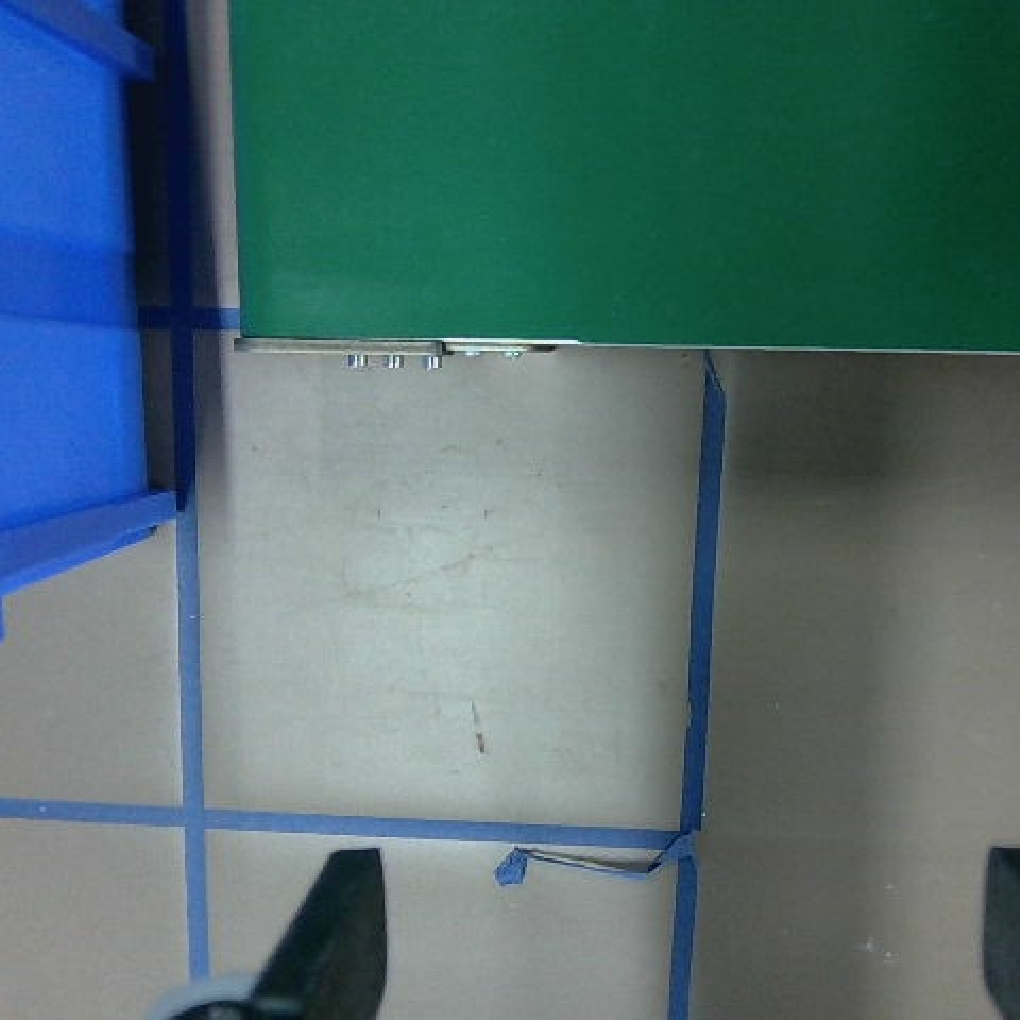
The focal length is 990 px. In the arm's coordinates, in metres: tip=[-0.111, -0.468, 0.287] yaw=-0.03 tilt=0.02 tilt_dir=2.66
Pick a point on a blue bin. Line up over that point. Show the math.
Blue bin: pixel (39, 402)
Where the gripper would land: (659, 570)
Offset right in the picture ≈ -0.228 m
Offset up in the picture ≈ 0.080 m
Picture right, in the arm's axes = (cos(yaw), sin(yaw)) = (cos(-0.03), sin(-0.03)) = (1.000, -0.030)
Picture up, in the arm's axes = (-sin(yaw), cos(yaw)) = (0.030, 1.000)
Move = offset right × picture right + offset up × picture up = -0.228 × (1.000, -0.030) + 0.080 × (0.030, 1.000) = (-0.226, 0.087) m
New position = tip + move = (-0.111, -0.468) + (-0.226, 0.087) = (-0.337, -0.381) m
Distance to move = √((-0.226)² + 0.087²) = 0.242 m
Lined up already (within 0.02 m)? 0.242 ≥ 0.02, so no
